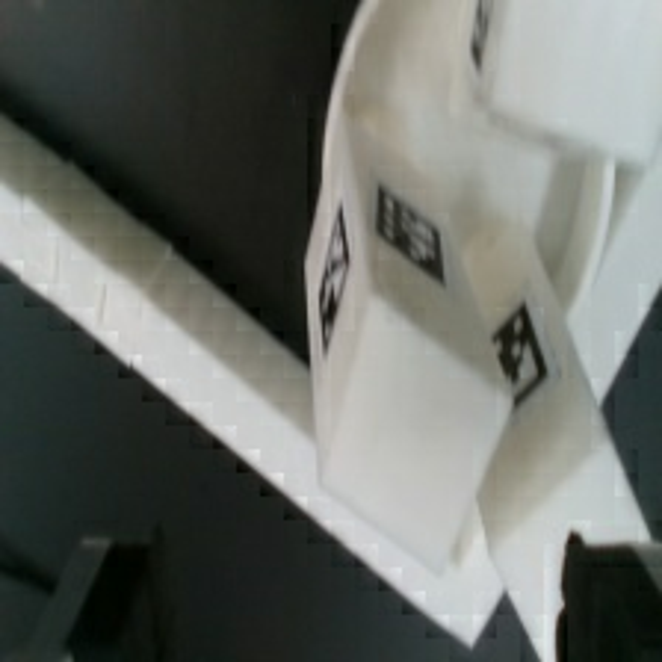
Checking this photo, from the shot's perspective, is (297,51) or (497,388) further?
(297,51)

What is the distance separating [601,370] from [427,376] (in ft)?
0.349

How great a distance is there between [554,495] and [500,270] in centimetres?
5.8

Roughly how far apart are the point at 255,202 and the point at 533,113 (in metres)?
0.135

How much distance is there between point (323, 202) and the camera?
0.162 metres

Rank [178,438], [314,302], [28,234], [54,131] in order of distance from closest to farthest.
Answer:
[314,302], [28,234], [54,131], [178,438]

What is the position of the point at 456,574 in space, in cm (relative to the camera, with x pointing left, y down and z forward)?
(-5.4, 6.3, 21.1)

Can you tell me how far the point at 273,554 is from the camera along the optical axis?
0.854ft

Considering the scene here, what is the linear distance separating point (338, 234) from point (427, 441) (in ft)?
0.146

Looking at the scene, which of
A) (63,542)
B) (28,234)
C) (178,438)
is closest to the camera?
(28,234)

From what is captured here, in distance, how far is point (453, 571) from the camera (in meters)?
0.211

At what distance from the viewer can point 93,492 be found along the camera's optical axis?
0.861 feet

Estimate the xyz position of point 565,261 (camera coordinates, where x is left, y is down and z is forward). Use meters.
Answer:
(-0.093, -0.015, 0.189)

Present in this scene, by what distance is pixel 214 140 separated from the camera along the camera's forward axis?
0.206 metres

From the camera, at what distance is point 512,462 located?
5.44 inches

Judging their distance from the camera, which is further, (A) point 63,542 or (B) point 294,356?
(A) point 63,542

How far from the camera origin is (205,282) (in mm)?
220

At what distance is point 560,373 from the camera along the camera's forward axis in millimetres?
137

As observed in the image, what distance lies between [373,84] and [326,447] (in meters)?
0.099

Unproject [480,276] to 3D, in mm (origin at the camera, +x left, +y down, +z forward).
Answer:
(-55, -11, 177)

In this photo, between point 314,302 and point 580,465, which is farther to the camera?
point 314,302

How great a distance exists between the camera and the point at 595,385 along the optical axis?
0.594ft

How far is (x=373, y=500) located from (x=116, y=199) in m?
0.159
